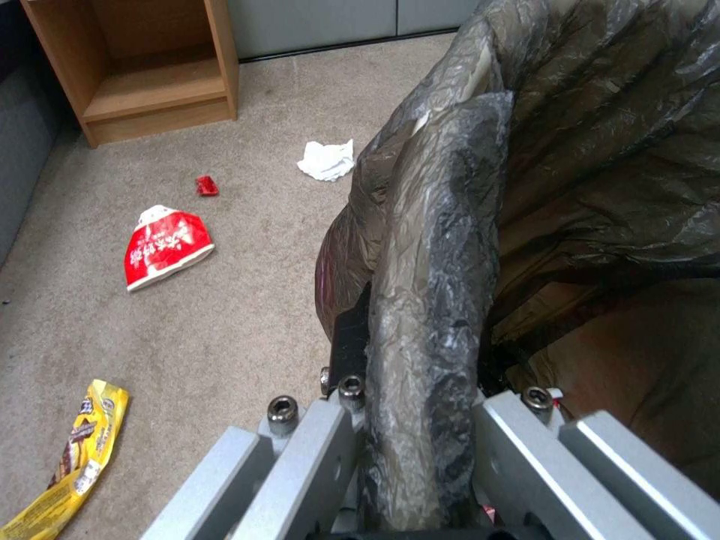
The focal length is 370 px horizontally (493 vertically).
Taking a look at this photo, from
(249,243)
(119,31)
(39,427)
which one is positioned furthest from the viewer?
(119,31)

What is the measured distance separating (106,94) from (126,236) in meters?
0.430

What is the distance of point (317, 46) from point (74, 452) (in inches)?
41.84

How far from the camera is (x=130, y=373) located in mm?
556

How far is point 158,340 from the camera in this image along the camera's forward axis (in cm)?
59.0

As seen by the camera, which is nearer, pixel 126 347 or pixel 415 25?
pixel 126 347

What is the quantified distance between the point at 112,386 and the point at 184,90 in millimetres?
666

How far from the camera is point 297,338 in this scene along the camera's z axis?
597 mm

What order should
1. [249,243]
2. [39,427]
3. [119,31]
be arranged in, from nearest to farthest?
[39,427] → [249,243] → [119,31]

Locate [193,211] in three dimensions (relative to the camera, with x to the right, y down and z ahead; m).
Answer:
(-0.347, -0.100, 0.777)

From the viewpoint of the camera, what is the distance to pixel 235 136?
940mm

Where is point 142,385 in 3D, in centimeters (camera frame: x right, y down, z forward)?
(-32.1, 12.3, 54.5)

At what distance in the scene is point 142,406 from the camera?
52.7 cm

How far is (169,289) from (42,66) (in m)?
0.623

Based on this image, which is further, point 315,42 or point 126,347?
point 315,42

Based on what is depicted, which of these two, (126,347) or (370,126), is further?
(370,126)

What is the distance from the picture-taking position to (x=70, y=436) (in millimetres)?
496

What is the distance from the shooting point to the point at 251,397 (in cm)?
54.2

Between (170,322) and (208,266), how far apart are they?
107 mm

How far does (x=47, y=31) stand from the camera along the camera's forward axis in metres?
0.807

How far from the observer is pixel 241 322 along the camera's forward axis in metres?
0.615

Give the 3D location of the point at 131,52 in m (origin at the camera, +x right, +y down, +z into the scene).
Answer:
(-0.683, -0.503, 1.102)

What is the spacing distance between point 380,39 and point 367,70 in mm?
164
